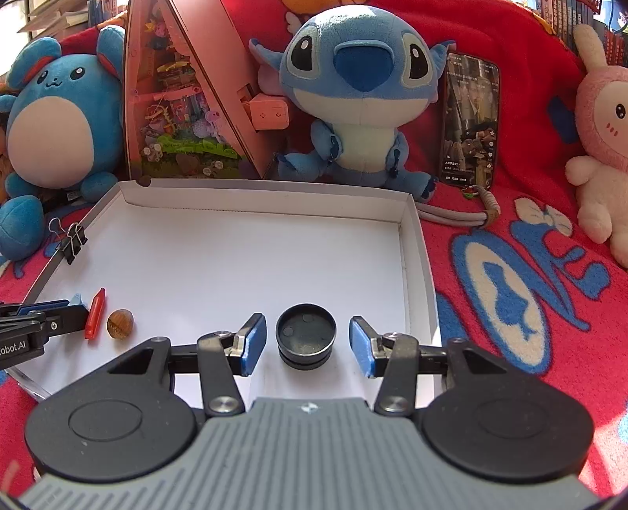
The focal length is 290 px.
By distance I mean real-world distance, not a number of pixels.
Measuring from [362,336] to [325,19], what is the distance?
0.785 ft

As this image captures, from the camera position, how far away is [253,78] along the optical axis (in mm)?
284

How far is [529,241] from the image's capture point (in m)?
0.24

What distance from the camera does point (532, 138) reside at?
0.916 ft

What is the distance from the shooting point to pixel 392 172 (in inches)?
10.37

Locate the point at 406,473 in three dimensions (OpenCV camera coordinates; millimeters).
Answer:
(16, 38, 37)

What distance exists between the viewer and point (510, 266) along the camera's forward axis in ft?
0.71

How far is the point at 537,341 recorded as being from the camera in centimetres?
16.3

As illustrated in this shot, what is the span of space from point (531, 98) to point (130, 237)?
48.6cm

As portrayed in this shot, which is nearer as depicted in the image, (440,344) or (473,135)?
(440,344)

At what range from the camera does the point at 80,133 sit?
0.23 metres

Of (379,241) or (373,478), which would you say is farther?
(379,241)

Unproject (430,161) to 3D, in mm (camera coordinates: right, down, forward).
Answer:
(141, -105, 313)

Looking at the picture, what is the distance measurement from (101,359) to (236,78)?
0.28 meters

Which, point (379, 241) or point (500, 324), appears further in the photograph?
point (379, 241)

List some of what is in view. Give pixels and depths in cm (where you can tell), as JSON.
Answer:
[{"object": "black binder clip", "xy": [71, 239], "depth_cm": 19.7}, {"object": "phone", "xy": [471, 117], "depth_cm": 27.9}, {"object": "white shallow box", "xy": [267, 204], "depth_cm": 25.8}, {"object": "brown nut", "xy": [119, 323], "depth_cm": 16.4}, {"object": "pink bunny", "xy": [599, 128]}]

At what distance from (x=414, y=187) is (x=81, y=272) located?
0.33m

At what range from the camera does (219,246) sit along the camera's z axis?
9.25 inches
